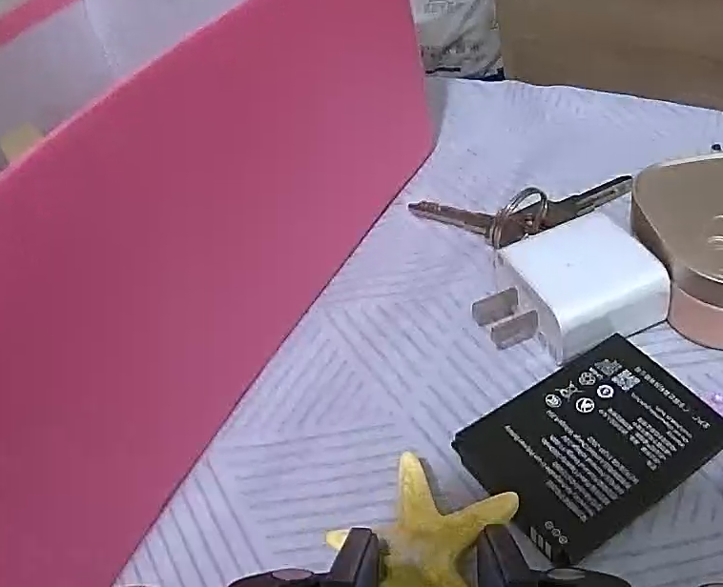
**the yellow starfish seen at (429, 565) or pixel (516, 6) nearer to camera**
The yellow starfish seen at (429, 565)

**From this vantage point, how far off is pixel (378, 500)?**
0.181 metres

**Quick one: depth of pixel (220, 27)?**
0.183 metres

**Let me know whether pixel (104, 548) is farther from the camera than 0.4 metres. Write 1 for yes and 0 for no.**
0

**Find the distance between pixel (14, 143) and the yellow starfish seen at (429, 565).**
0.300 metres

